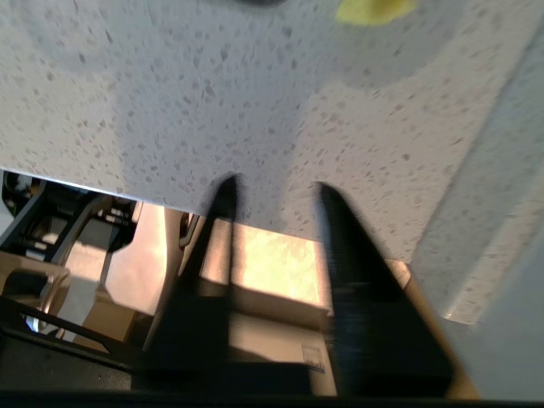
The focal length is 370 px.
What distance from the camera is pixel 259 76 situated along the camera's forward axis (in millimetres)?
164

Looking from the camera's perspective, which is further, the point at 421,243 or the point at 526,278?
the point at 421,243

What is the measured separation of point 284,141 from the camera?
175 millimetres

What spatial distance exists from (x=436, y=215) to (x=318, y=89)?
0.290 ft

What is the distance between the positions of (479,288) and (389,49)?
0.114 metres

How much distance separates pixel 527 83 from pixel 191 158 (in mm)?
149

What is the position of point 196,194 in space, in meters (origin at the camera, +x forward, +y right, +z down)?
(0.197, -0.041, -0.005)

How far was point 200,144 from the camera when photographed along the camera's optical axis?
18.0 cm

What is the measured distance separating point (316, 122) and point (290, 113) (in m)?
0.013

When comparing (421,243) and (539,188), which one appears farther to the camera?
(421,243)

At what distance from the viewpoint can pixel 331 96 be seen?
16.8 cm

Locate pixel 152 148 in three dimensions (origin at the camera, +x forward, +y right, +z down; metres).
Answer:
(0.182, -0.061, -0.029)

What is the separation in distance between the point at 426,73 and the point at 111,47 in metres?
0.142

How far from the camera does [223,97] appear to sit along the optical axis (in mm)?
169

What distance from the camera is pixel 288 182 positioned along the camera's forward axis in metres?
0.183

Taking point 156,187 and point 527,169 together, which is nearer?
point 527,169

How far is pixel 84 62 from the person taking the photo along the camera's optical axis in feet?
0.539

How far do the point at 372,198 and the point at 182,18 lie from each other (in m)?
0.125

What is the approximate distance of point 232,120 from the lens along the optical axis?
0.173m

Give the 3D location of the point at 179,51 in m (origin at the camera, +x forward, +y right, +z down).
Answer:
(0.162, -0.042, -0.069)

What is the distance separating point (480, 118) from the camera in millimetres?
171
